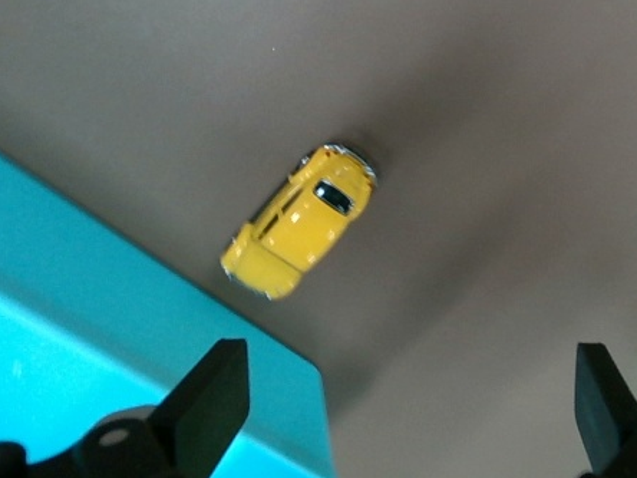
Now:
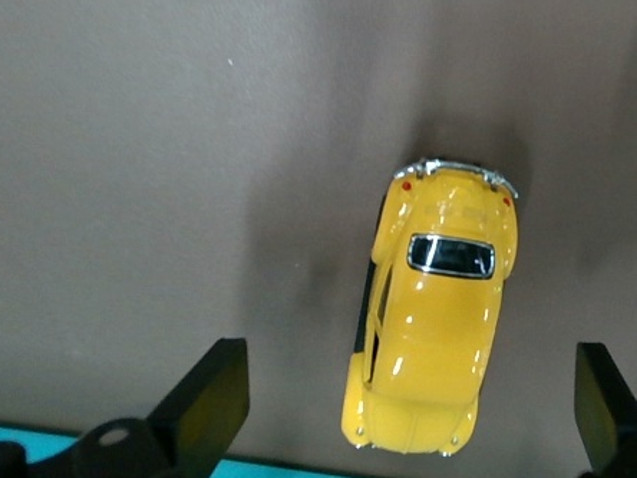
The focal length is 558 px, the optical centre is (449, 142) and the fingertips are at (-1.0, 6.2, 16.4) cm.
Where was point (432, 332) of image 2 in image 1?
[301, 230]
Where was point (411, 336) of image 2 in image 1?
[289, 228]
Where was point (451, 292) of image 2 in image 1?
[324, 213]
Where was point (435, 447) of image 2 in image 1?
[266, 290]
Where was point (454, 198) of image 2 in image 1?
[346, 170]
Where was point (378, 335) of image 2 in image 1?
[278, 216]
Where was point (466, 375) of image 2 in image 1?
[306, 259]
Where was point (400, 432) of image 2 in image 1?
[254, 273]
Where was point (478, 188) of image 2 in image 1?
[360, 172]
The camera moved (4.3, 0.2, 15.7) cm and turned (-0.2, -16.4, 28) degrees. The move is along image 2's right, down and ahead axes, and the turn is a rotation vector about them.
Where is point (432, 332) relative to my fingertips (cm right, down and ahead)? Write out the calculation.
In image 1: (301, 230)
Lens distortion: small
Corrected for the turn = (301, 230) rotated by (0.2, 16.4, -28) degrees = (514, 246)
Shift in y = 246 - 332 = -86 px
Pixels from centre = 246 - 142 = 104 px
Depth = (focal length * move down - pixels from centre * move ahead) / shift = (558 * 0.2 - 104 * 15.7) / (-86) = (111.6 - 1632.8) / (-86) = -1521.2 / (-86) = 17.7 cm
Right of the camera = (x - centre x) * depth / focal length = (432 - 449) * 17.7 / 558 = -0.5 cm
Down from the camera = (y - centre y) * depth / focal length = (332 - 142) * 17.7 / 558 = 6.0 cm
Offset = (right, down, depth) - fingertips = (-0.5, 6.0, 17.7) - (-1.0, 6.2, 16.4) = (0.5, -0.2, 1.3) cm
Would closing now pinch that exact spot? maybe
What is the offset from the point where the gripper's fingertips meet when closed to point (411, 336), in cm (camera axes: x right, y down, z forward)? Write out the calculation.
In image 1: (289, 228)
Lens distortion: small
Corrected for the turn = (289, 228) rotated by (0.2, 16.4, -28) degrees = (503, 249)
Shift in x = 503 - 411 = 92 px
Pixels from centre = 503 - 449 = 54 px
Depth = (focal length * move right - pixels from centre * move ahead) / shift = (558 * 4.3 - 54 * 15.7) / 92 = (2399.4 - 847.8) / 92 = 1551.6 / 92 = 16.9 cm
Right of the camera = (x - centre x) * depth / focal length = (411 - 449) * 16.9 / 558 = -1.2 cm
Down from the camera = (y - centre y) * depth / focal length = (336 - 142) * 16.9 / 558 = 5.9 cm
Offset = (right, down, depth) - fingertips = (-1.2, 5.9, 16.9) - (-1.0, 6.2, 16.4) = (-0.2, -0.3, 0.5) cm
Would closing now pinch that exact spot? yes
